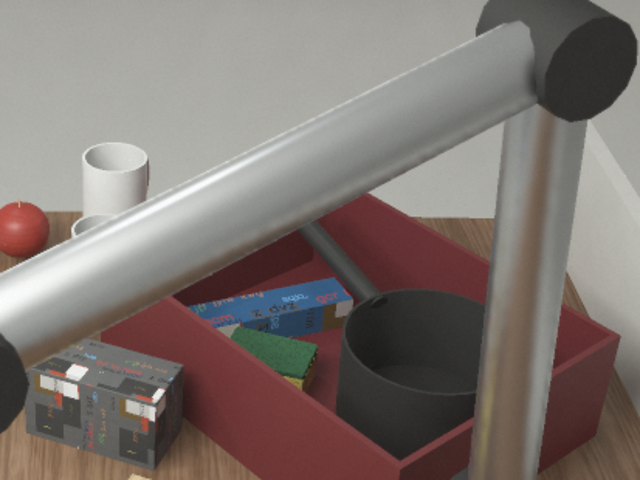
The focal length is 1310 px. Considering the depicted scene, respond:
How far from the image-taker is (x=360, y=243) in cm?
143.5

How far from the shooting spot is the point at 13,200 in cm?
286.9

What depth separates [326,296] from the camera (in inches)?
54.30

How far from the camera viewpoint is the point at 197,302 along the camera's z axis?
1391mm

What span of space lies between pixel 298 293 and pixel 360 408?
0.695ft

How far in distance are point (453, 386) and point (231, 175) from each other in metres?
0.68

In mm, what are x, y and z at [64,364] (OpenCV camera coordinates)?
(-231, 113, 1174)

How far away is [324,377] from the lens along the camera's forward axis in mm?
1318

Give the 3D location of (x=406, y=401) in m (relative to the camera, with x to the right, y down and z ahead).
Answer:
(0.077, 0.144, 1.164)

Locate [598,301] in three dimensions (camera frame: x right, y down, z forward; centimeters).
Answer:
(30.3, 6.7, 143.1)

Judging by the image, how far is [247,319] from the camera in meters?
1.33

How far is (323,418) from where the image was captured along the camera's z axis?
108.5 centimetres

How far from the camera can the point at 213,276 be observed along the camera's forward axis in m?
1.39

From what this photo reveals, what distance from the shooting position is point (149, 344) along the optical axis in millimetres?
1252
